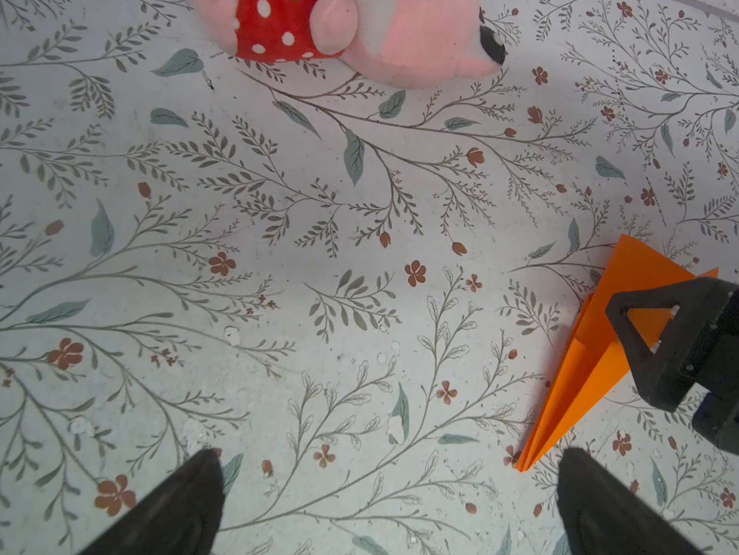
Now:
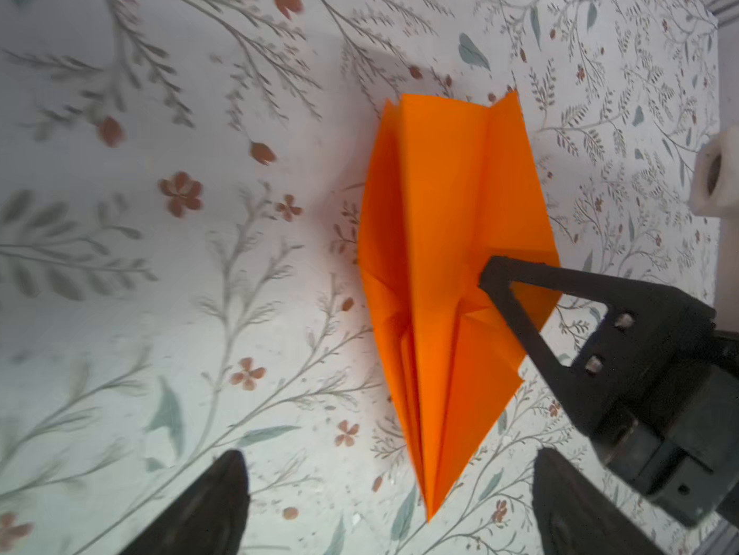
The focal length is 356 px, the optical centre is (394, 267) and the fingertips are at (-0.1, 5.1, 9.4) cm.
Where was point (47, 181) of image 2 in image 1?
[358, 266]
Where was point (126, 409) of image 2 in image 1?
[381, 398]
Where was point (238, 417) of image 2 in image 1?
[439, 421]
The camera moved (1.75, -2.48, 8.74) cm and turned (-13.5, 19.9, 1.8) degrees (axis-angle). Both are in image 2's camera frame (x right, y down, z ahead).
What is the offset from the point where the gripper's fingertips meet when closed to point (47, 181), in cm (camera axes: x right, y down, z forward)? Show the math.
Same point in image 1: (358, 266)
Lens distortion: small
Without the rotation = (358, 266) rotated by (13.5, -19.9, -1.8) degrees = (217, 178)
Disparity in x = 217 - 47 = 170 px
Pixels from centre = 217 - 394 = -177 px
Depth = (focal length * move right - pixels from centre * move ahead) / disparity = (356 * 1.75 - (-177) * 8.74) / 170 = (623 - (-1546.98)) / 170 = 2169.98 / 170 = 12.8 cm
Right of the camera: about -12.5 cm
Down from the camera: about -2.9 cm
Offset = (right, down, depth) - fingertips = (-12.5, -2.9, 12.8) - (-0.1, 5.1, 9.4) = (-12.4, -8.0, 3.4) cm
Between the fingers? no
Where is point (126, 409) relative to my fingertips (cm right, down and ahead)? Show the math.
Same point in image 1: (381, 398)
Lens distortion: small
Without the rotation = (381, 398) rotated by (13.5, -19.9, -1.8) degrees = (257, 316)
Disparity in x = 257 - 126 = 131 px
Pixels from centre = 257 - 394 = -137 px
Depth = (focal length * move right - pixels from centre * move ahead) / disparity = (356 * 1.75 - (-137) * 8.74) / 131 = (623 - (-1197.38)) / 131 = 1820.38 / 131 = 13.9 cm
Right of the camera: about -10.5 cm
Down from the camera: about 5.2 cm
Offset = (right, down, depth) - fingertips = (-10.5, 5.2, 13.9) - (-0.1, 5.1, 9.4) = (-10.4, 0.1, 4.5) cm
Between the fingers? no
